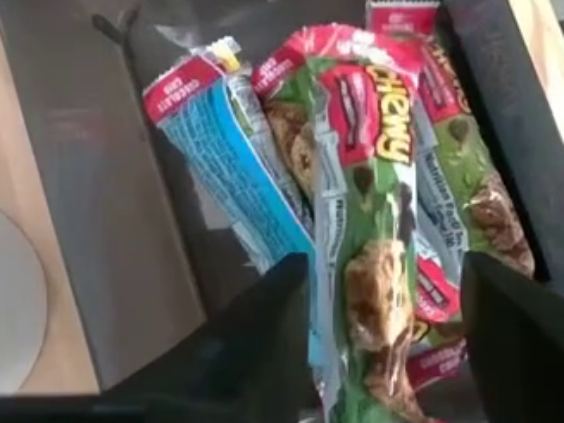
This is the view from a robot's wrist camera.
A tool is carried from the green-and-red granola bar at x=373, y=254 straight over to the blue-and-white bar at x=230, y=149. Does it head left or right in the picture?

Left

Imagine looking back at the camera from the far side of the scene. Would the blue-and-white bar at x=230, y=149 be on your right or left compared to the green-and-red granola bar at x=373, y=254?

Right

